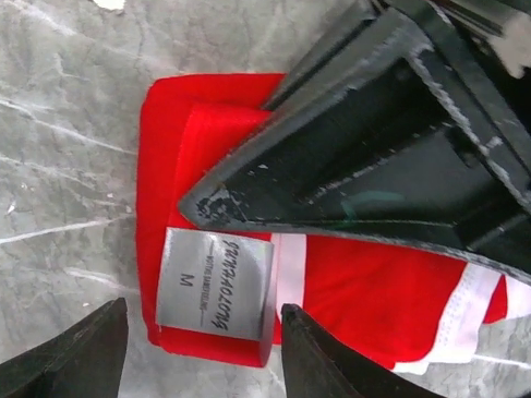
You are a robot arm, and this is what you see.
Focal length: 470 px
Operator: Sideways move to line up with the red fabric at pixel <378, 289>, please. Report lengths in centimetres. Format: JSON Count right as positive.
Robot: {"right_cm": 6.7}
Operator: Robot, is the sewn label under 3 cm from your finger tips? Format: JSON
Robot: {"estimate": true}
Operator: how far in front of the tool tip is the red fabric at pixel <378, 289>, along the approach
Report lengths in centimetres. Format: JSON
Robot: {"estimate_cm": 2.4}
